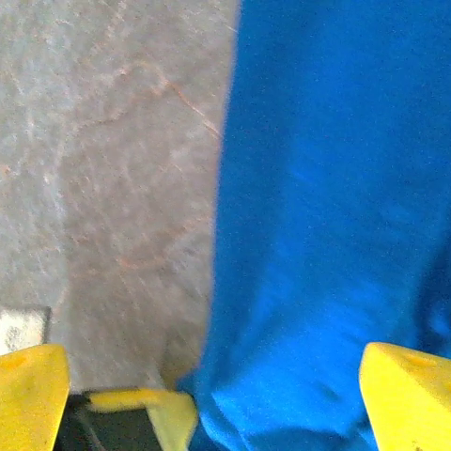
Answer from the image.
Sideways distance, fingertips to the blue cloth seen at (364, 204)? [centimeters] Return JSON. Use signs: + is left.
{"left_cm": -5.8}

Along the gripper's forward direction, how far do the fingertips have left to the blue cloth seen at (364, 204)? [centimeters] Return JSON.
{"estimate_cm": 6.1}

